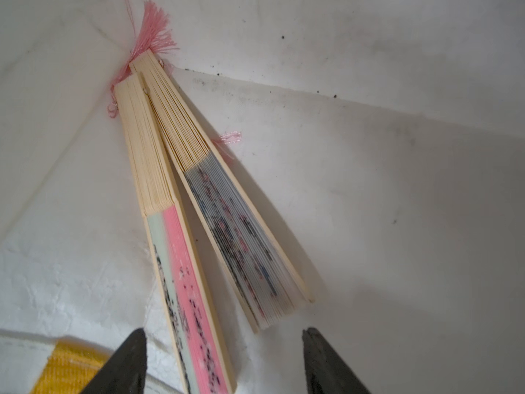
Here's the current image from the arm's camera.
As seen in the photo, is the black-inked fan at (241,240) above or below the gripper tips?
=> above
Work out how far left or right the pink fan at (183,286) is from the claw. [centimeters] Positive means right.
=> -3
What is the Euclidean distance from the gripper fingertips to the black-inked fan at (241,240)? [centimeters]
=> 7
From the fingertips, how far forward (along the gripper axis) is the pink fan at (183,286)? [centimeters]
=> 5
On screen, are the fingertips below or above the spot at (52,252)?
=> below
